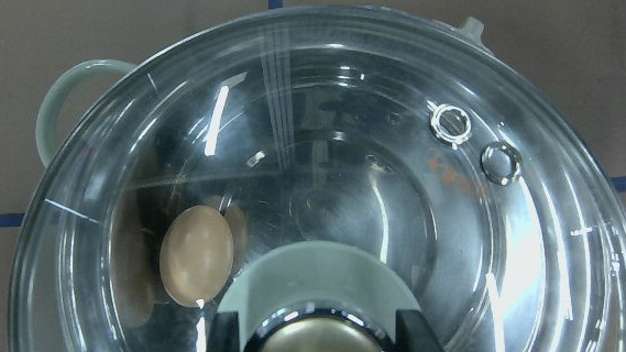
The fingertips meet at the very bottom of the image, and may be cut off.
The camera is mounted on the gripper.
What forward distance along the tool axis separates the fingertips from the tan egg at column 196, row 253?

12.0 centimetres.

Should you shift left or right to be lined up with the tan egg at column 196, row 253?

Left.

